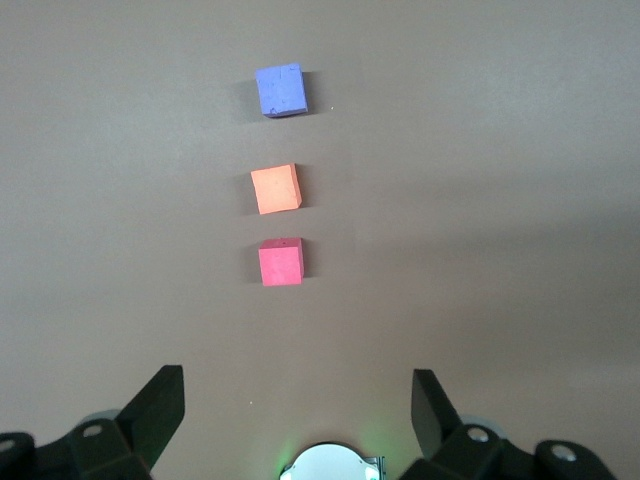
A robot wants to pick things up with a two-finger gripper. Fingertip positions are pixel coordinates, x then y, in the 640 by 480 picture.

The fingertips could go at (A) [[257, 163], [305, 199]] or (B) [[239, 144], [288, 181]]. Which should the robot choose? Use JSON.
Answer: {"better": "A", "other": "finger_hits_object"}

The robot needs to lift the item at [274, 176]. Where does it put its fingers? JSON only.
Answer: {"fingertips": [[252, 192], [303, 183]]}

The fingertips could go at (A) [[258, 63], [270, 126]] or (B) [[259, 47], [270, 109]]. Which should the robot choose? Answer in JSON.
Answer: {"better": "A", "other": "finger_hits_object"}

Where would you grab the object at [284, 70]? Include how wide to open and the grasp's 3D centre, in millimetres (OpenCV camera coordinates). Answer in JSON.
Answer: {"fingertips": [[255, 97], [312, 88]], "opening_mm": 83, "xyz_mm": [-57, -218, 556]}

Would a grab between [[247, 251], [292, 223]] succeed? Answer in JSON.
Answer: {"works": false, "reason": "slips"}

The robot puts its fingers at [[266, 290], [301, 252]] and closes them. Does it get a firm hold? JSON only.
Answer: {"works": false, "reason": "finger_hits_object"}

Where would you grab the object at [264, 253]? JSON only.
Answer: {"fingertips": [[257, 262], [308, 257]]}

